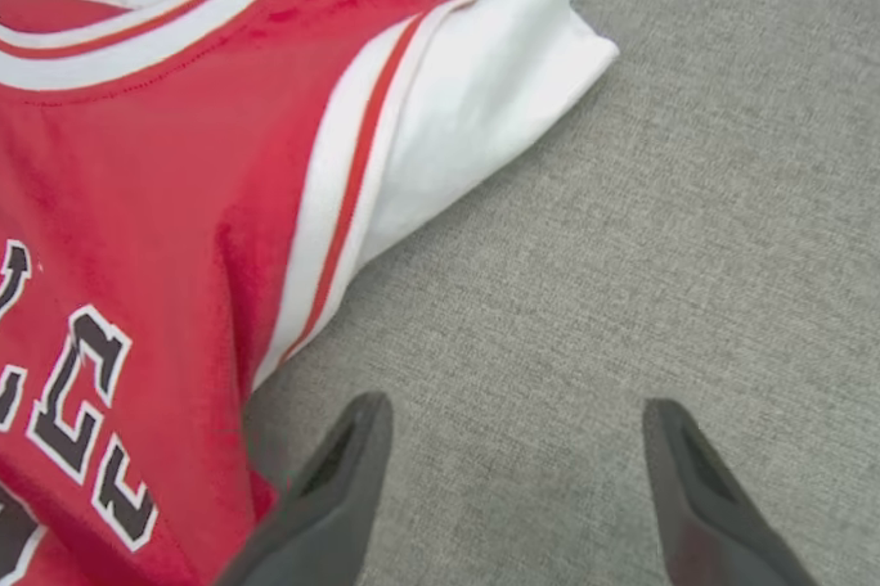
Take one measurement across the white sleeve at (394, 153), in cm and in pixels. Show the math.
True size ≈ 4.0 cm
Edges: (336, 87), (443, 208)
Apparent size = sqrt((443 - 336)^2 + (208 - 87)^2) = 162 px
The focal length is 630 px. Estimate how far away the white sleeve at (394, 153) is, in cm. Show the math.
Distance from the camera = focal length * true size / apparent size = 630 * 4.0 / 162 = 15.6 cm
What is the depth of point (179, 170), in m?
0.17
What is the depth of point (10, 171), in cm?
19.4
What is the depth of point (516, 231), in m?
0.18
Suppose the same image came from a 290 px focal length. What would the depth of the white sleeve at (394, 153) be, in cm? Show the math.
Distance from the camera = focal length * true size / apparent size = 290 * 4.0 / 162 = 7.2 cm
